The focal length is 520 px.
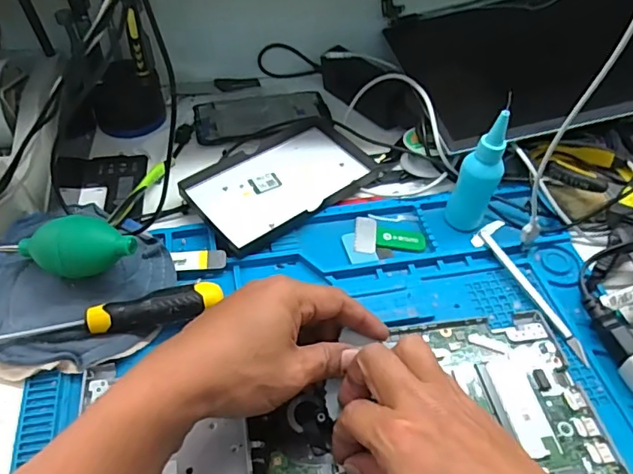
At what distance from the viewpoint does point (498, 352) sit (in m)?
0.409

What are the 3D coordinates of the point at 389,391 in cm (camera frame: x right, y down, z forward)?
(4.2, 9.0, 30.3)

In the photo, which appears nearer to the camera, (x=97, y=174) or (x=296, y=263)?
(x=296, y=263)

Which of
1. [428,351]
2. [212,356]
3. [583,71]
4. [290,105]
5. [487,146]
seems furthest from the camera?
[583,71]

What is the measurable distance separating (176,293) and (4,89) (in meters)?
0.265

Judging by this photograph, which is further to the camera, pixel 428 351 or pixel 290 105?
pixel 290 105

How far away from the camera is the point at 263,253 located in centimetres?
46.8

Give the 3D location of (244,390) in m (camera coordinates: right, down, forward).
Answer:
(-0.041, 0.088, 0.293)

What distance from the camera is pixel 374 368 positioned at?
12.47 inches

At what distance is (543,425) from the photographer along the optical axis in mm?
373

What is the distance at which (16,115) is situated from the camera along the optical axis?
469 millimetres

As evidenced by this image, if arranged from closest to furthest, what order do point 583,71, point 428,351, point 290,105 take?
point 428,351 < point 290,105 < point 583,71

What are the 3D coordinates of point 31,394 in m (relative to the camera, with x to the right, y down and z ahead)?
(-0.212, 0.118, 0.372)

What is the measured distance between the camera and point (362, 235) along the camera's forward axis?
0.489 m

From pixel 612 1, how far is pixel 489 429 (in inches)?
24.64

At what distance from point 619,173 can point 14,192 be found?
572mm

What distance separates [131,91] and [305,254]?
289mm

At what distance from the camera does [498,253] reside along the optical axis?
470 mm

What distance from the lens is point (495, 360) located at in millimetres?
404

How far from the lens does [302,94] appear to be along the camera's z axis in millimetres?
628

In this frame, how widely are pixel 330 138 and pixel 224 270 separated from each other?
0.200 m

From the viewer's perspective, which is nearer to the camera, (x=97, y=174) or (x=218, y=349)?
(x=218, y=349)

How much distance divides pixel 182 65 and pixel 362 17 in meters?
0.228
